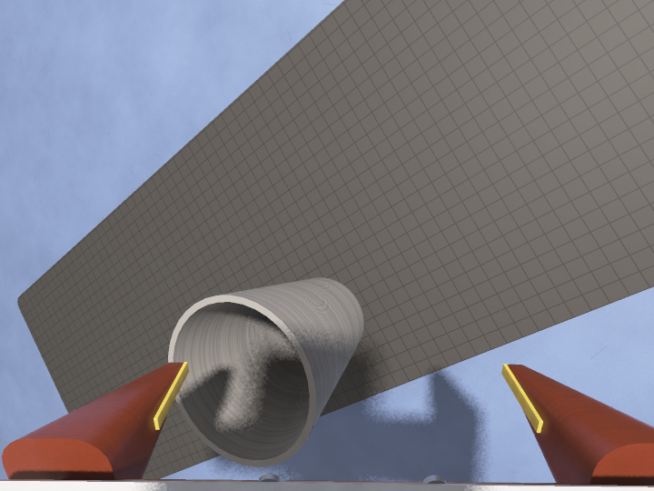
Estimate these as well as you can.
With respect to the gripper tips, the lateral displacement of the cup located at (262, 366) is 44 millimeters left.
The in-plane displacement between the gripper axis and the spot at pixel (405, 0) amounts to 34 millimeters right and 130 millimeters up.
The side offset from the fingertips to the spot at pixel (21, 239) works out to 296 millimeters left.
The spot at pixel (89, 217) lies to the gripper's left.
